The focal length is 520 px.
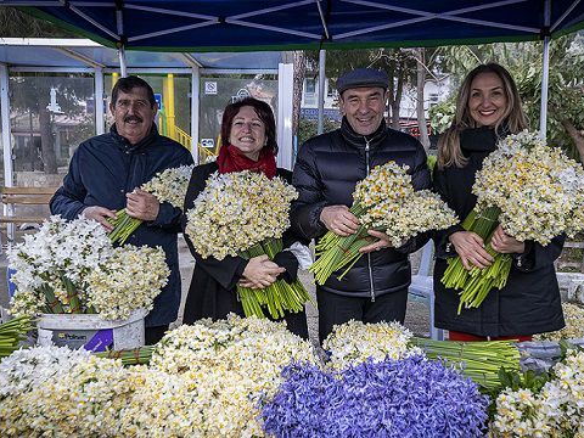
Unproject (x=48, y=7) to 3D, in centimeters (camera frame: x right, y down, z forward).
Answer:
(-163, -141, 353)

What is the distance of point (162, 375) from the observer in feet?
5.78

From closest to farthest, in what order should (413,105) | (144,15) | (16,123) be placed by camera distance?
(144,15) < (16,123) < (413,105)

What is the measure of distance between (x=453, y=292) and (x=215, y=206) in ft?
4.35

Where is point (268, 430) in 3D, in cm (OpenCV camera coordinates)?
(-7, 67, 166)

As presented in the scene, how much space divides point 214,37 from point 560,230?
3.25 meters

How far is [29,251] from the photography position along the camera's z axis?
2234 mm

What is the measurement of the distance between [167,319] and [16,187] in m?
7.62

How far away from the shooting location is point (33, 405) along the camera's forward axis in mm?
1633

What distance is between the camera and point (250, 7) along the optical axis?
382 cm

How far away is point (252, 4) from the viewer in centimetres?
374

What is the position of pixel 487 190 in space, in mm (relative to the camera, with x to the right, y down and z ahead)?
(842, -123, 2219)

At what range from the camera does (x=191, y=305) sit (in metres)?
2.96

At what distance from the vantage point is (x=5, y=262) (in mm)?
8909

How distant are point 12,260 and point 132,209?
2.42 feet

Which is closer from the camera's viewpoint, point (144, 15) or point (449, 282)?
point (449, 282)

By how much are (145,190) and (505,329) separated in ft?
6.69

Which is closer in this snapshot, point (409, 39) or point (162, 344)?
point (162, 344)

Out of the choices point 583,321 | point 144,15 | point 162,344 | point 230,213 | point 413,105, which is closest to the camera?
point 162,344

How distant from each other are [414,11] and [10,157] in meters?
8.59

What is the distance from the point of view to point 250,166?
279 cm

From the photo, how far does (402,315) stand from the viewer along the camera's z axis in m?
2.84

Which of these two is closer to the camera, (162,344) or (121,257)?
(162,344)
